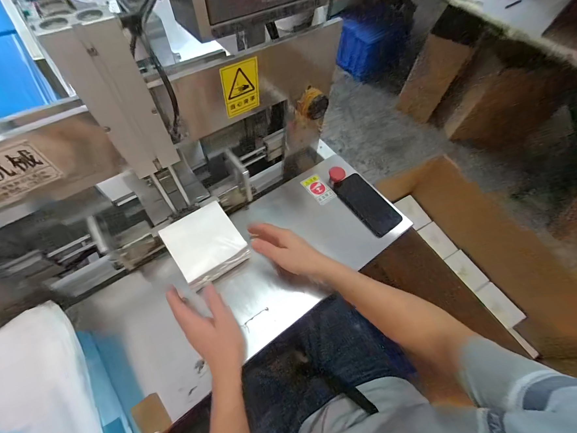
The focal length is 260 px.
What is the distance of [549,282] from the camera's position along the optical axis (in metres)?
0.63

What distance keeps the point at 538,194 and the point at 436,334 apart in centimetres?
36.2

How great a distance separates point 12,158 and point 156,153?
0.14m

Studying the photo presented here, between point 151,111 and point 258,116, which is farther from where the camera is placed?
point 258,116

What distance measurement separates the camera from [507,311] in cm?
77.8

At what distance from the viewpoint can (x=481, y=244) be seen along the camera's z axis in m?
0.75

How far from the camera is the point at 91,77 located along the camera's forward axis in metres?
0.24

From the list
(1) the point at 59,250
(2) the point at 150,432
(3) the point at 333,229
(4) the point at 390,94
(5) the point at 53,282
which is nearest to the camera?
(2) the point at 150,432

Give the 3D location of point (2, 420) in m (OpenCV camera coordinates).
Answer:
(-0.367, 0.262, 0.331)

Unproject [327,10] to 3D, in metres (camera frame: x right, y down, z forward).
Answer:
(0.290, -1.540, 1.929)

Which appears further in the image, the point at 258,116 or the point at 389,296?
the point at 258,116

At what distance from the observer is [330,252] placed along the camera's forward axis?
0.84 m

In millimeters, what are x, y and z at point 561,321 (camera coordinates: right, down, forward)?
(709, 273, 669)

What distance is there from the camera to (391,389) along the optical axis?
54.9 cm

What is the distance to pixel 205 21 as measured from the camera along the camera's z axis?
337 mm

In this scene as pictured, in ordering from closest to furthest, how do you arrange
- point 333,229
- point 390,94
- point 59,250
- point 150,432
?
1. point 150,432
2. point 59,250
3. point 333,229
4. point 390,94

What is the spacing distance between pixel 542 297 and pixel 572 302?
6.1cm

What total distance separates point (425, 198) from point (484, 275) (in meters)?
0.29

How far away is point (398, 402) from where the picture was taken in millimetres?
513

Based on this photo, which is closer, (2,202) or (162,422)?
(2,202)

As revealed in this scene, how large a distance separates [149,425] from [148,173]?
1.193 feet

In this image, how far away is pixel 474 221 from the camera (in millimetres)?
727

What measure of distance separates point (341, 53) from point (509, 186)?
1.79 m
